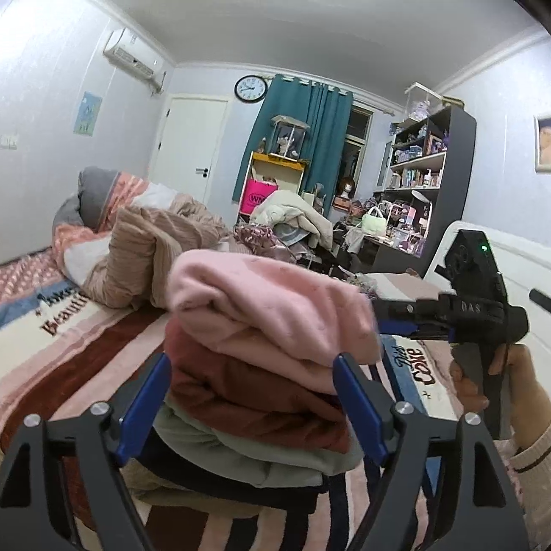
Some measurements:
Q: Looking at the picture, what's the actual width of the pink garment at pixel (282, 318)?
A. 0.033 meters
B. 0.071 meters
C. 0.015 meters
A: B.
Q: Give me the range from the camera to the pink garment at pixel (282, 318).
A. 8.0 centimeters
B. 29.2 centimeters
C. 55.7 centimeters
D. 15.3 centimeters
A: D.
